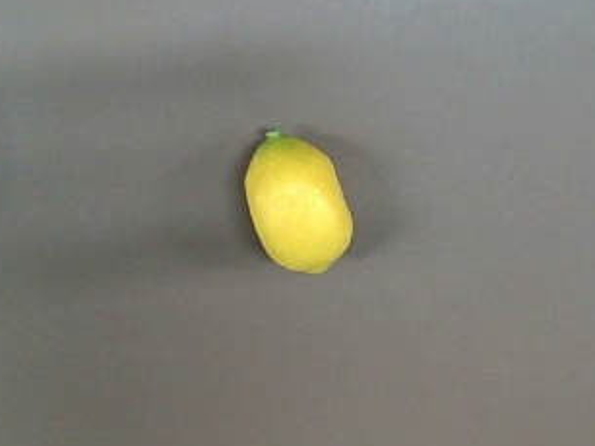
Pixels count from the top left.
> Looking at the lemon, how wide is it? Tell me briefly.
About 5.5 cm across.
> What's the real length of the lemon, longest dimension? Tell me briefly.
Somewhere around 9.3 cm.
